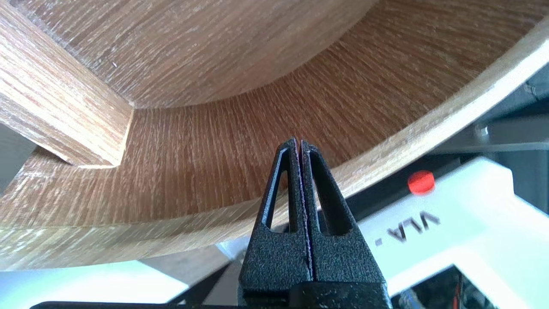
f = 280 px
Is pixel (442, 180) farther from the camera than pixel (469, 223), or is it the other way around?
Answer: Pixel (442, 180).
Any idea how far pixel (456, 181) is from pixel (541, 197)? Write numbers in words.
Answer: Seven centimetres.
how far away is pixel (456, 181) from the camera in this shot
Write numbers in words.
Answer: Nineteen centimetres.
Find the real distance, not the image one, between pixel (469, 223) and pixel (447, 151). Write numbers in words.
Answer: Seven centimetres.
Depth estimate for pixel (447, 151), please. Write numbers in words.
Answer: Twenty-two centimetres.
How much is the distance from pixel (527, 96) to pixel (387, 211)? Write numbers in words.
Answer: Sixteen centimetres.
